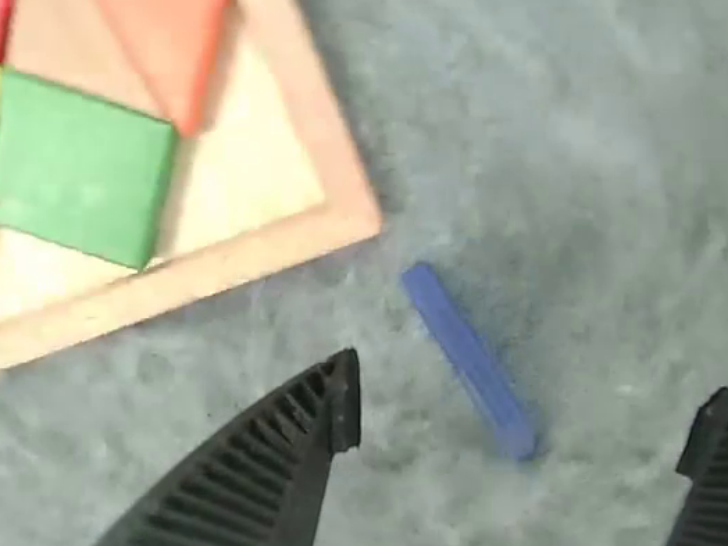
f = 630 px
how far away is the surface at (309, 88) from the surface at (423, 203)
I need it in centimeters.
4.0 centimeters

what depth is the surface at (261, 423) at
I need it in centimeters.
10.4 centimeters

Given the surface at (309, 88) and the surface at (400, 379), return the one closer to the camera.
the surface at (309, 88)

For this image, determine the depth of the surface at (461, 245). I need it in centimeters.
16.4 centimeters

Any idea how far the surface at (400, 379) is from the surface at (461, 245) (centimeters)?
4.3 centimeters

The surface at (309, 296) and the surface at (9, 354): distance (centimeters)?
7.7 centimeters

